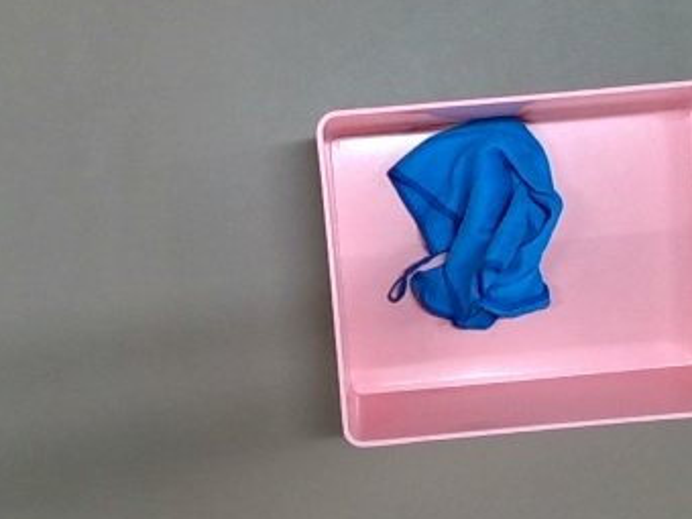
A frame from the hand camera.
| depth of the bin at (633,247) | 26 in |
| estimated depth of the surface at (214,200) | 25 in |
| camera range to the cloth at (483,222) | 24 in |
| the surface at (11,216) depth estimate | 25 in |
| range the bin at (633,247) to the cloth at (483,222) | 6 in |
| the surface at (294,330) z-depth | 26 in |
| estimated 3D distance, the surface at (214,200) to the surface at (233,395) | 7 in |
